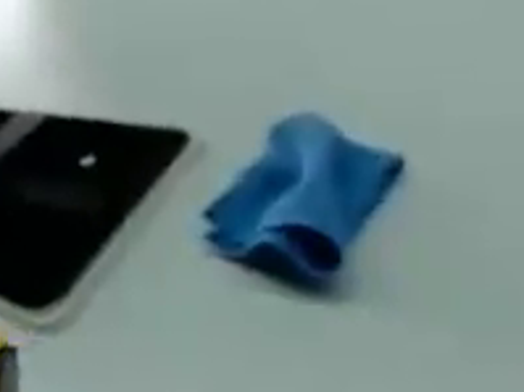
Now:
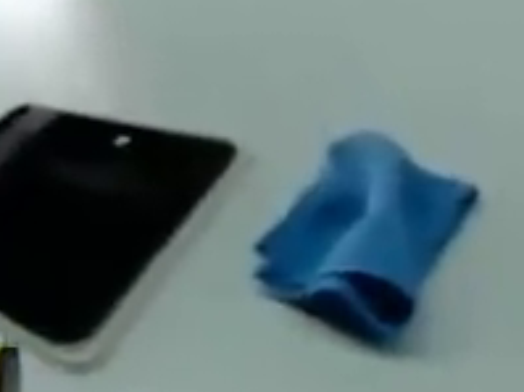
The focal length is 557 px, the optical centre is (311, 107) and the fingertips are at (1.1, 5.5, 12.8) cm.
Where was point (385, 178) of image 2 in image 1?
[318, 151]
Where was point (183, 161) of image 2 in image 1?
[140, 149]
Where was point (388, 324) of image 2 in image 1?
[319, 270]
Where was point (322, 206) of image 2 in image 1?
[263, 177]
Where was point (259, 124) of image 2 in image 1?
[210, 116]
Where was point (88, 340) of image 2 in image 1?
[56, 304]
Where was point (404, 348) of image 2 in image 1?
[336, 294]
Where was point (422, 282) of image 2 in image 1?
[351, 241]
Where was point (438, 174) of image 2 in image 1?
[366, 146]
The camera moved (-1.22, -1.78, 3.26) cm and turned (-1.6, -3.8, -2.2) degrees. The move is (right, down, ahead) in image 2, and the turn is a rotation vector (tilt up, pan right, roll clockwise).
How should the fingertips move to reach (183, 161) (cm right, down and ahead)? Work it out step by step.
Match in image 1: (140, 149)
Lens distortion: small
Corrected for the turn = (140, 149) rotated by (1.6, 3.8, 2.2) degrees = (179, 127)
Parallax in y = 127 - 161 = -34 px
Pixels from centre = 127 - 107 = 20 px
Depth = (focal length * move down - pixels from centre * move ahead) / parallax = (557 * (-1.78) - 20 * 3.26) / (-34) = (-991.46 - 65.2) / (-34) = -1056.66 / (-34) = 31.1 cm
Right of the camera ≈ -7.4 cm
Down from the camera ≈ 3.1 cm
From the fingertips = (right, down, depth) - fingertips = (-7.4, 3.1, 31.1) - (1.1, 5.5, 12.8) = (-8.5, -2.4, 18.3) cm
Between the fingers? no
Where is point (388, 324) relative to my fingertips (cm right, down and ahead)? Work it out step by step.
Match in image 1: (319, 270)
Lens distortion: too large to triangulate
Estimated depth ≈ 19.5 cm
Right of the camera ≈ 2.9 cm
Down from the camera ≈ 8.1 cm
From the fingertips = (right, down, depth) - fingertips = (2.9, 8.1, 19.5) - (1.1, 5.5, 12.8) = (1.8, 2.6, 6.7) cm
Between the fingers? no
